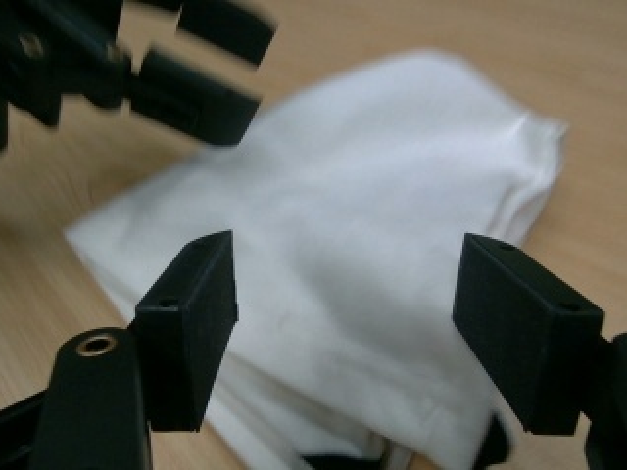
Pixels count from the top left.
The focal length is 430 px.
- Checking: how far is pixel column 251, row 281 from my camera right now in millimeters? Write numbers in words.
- one hundred seventy-three millimetres
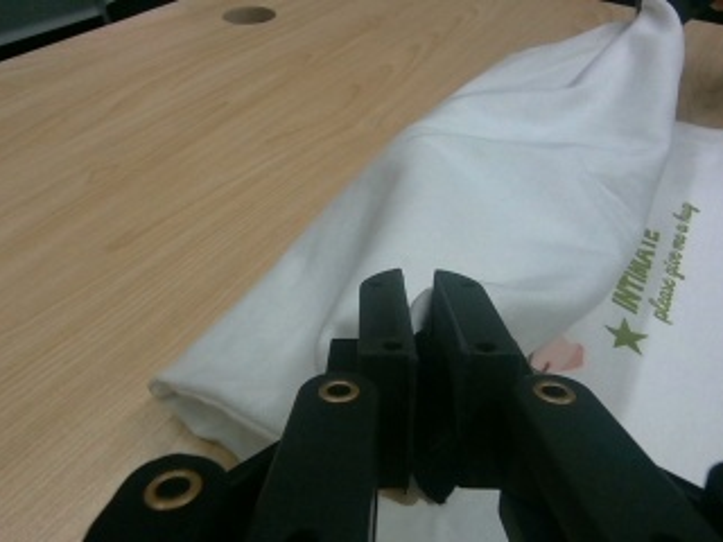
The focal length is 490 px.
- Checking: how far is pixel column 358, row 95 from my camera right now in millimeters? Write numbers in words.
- three hundred fifty-one millimetres
